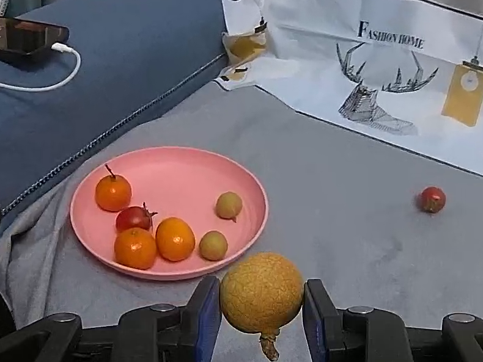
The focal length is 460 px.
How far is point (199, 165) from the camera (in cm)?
52.7
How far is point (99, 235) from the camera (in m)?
0.423
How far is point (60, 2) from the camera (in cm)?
54.7
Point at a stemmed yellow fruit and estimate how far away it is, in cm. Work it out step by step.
Pixel: (261, 292)
Edge pixels: (239, 330), (297, 267)
Size in pixels = √((297 - 239)² + (330 - 267)²) = 86 px
Actual size ≈ 2.6 cm
Distance = focal length · actual size / size in pixels = 460 · 2.6 / 86 = 13.9 cm
